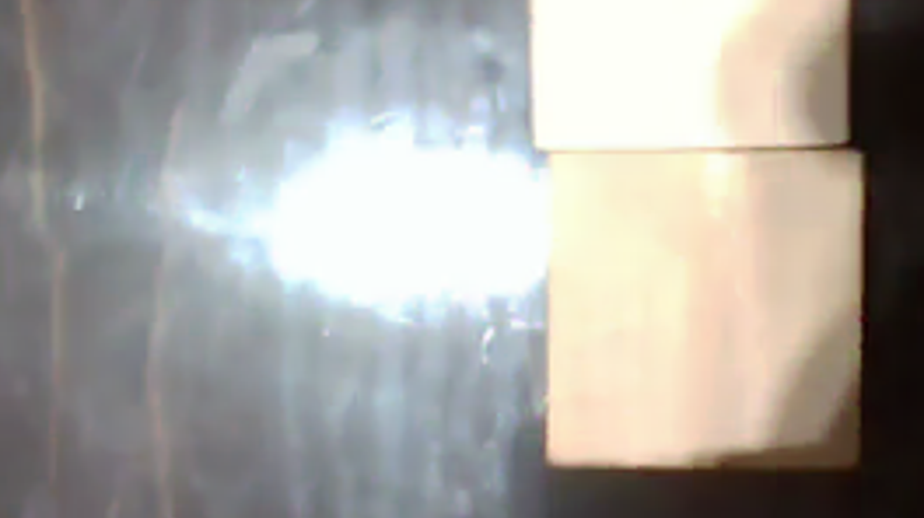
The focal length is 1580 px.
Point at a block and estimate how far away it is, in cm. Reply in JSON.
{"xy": [705, 288], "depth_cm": 24.9}
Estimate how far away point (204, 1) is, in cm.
30.1
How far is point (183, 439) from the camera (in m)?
0.301
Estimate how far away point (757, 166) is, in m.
0.248
